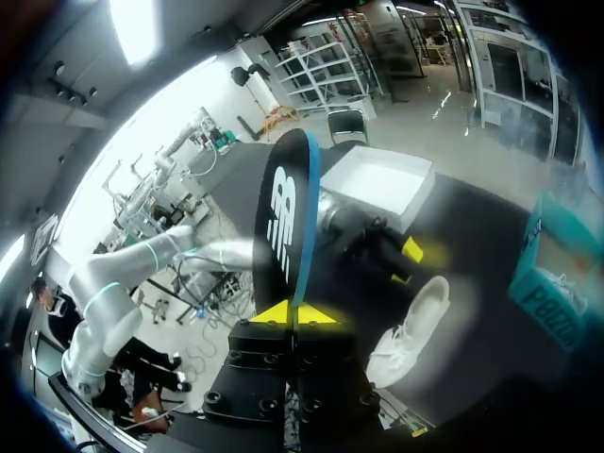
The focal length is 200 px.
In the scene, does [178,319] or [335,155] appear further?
[178,319]

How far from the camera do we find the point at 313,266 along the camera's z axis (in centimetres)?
65.8

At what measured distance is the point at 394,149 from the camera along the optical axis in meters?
2.078

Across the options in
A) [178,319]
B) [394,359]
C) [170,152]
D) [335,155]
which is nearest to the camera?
[394,359]

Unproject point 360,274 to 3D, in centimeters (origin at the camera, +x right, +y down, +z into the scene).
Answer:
(18.9, 13.4, 55.8)

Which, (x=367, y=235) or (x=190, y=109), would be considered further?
(x=190, y=109)

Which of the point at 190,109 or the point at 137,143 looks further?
the point at 190,109

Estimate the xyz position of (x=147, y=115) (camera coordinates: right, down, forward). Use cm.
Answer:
(-308.7, -235.8, 278.6)

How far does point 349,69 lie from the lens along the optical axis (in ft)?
9.917

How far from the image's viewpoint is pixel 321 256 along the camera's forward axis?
0.669 meters

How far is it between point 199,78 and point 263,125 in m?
2.101

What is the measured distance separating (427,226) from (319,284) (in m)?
0.390

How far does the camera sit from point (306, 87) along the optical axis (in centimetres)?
390.0

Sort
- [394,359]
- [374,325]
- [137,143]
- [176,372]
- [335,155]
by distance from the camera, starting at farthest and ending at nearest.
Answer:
[137,143]
[176,372]
[335,155]
[374,325]
[394,359]

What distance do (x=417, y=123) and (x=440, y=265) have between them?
2725 millimetres

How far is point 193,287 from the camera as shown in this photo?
5.821ft

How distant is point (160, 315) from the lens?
83.03 inches

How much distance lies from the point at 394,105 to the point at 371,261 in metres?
3.710

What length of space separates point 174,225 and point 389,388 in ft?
11.387

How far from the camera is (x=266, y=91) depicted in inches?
161.34

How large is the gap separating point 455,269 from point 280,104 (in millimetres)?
5251

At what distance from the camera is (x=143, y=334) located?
208.7 cm

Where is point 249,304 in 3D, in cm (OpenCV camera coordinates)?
(-40.9, 67.0, 165.0)
